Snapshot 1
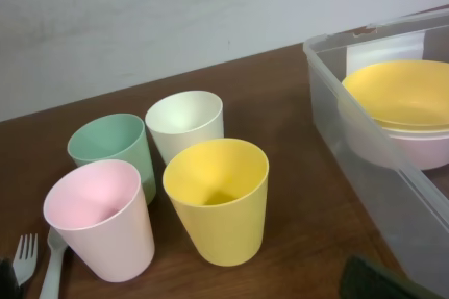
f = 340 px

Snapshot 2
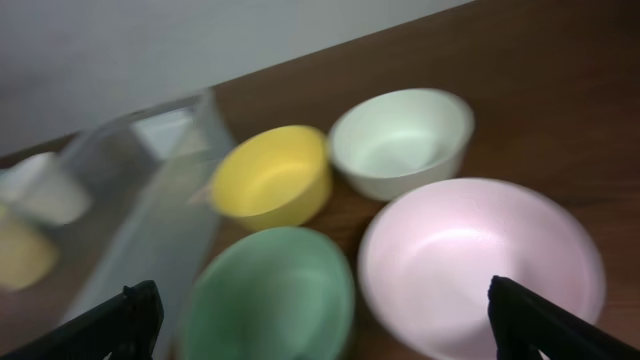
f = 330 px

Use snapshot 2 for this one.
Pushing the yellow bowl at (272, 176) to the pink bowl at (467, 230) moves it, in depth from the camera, closer
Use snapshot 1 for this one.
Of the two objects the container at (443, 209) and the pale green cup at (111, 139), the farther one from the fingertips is the pale green cup.
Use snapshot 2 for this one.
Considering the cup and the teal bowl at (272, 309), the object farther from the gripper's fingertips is the cup.
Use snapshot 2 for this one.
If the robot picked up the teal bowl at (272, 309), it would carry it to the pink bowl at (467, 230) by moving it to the right in the frame.
